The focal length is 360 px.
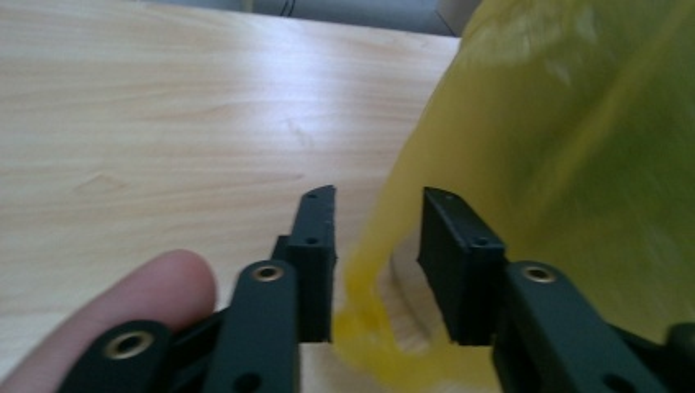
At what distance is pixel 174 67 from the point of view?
24.5 centimetres

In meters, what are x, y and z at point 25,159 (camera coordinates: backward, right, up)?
(-0.175, -0.160, 0.018)

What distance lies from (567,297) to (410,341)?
0.114 meters

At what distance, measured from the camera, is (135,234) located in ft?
0.541

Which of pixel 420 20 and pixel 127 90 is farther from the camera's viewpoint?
pixel 420 20

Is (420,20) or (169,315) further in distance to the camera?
(420,20)

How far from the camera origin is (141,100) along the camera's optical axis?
0.716 feet

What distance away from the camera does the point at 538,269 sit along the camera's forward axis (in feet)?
0.232

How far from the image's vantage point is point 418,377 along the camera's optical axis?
13.6cm

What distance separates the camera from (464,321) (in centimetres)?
7.8

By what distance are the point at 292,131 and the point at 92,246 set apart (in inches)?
5.01

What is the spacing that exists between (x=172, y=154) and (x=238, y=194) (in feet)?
0.147

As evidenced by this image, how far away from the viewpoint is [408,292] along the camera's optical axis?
0.181 meters

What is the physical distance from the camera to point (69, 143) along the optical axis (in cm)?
18.7

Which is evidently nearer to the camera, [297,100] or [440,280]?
[440,280]

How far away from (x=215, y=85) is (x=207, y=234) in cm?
12.0

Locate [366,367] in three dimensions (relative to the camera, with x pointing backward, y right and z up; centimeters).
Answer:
(-14.5, 0.8, -7.0)

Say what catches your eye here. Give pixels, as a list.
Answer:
- yellow bag [574, 164]
